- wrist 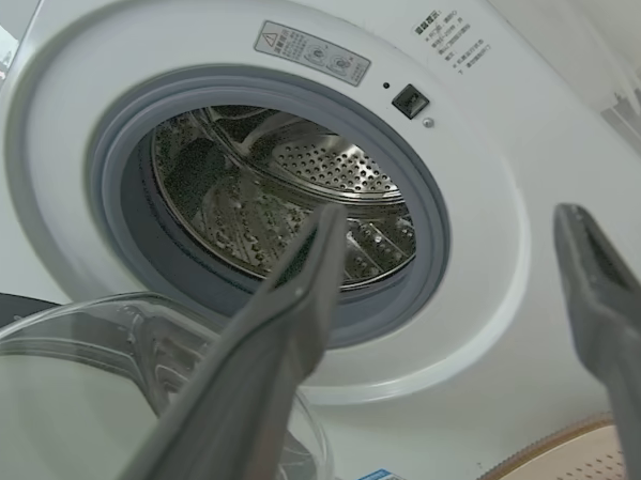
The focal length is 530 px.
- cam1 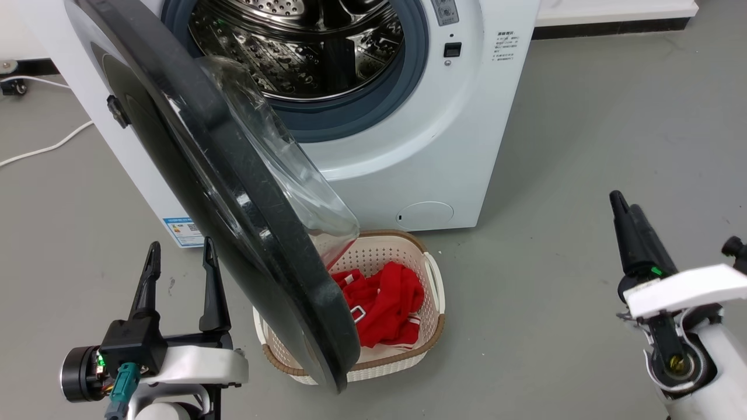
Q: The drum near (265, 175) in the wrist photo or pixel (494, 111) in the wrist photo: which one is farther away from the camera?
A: the drum near (265, 175) in the wrist photo
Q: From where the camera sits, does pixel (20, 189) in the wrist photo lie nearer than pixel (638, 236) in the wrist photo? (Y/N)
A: N
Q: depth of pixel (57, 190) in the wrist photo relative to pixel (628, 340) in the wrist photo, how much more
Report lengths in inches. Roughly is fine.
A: 19 inches
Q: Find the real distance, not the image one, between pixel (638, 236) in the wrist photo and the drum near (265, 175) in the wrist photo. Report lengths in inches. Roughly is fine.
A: 27 inches
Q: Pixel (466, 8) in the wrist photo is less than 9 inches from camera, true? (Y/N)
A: N
